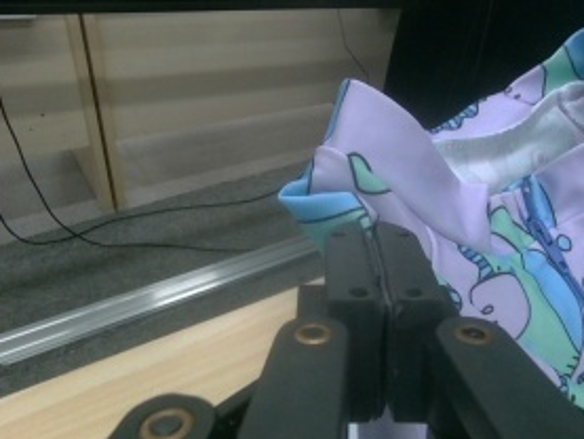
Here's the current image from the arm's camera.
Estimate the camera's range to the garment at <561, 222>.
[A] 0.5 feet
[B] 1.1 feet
A
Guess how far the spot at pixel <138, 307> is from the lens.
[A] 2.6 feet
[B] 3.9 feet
B
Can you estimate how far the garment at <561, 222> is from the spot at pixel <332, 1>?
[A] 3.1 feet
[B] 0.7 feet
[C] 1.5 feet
A
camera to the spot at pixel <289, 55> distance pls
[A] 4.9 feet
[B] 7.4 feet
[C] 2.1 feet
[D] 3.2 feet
A
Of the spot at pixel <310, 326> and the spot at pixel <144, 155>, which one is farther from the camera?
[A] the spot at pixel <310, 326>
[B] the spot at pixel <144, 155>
B
